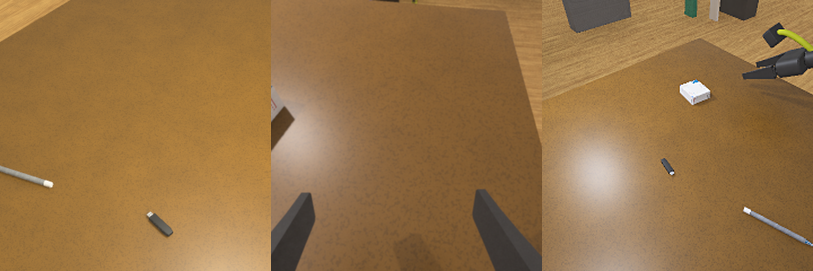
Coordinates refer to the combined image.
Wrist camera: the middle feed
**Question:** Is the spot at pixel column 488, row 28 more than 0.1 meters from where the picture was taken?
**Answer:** Yes.

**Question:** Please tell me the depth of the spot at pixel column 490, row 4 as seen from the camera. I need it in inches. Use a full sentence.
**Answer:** The camera is separated from the spot at pixel column 490, row 4 by 93.2 inches.

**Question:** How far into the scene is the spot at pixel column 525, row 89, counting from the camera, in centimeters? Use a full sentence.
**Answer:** From the lens, the spot at pixel column 525, row 89 is about 22.8 centimeters away.

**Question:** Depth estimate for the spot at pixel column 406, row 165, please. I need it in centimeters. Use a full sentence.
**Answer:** The camera is separated from the spot at pixel column 406, row 165 by 17.2 centimeters.

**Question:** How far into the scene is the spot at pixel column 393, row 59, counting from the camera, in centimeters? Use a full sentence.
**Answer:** Along the camera's viewing axis, the spot at pixel column 393, row 59 is 25.0 centimeters out.

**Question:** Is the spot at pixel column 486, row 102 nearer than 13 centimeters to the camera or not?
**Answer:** No.

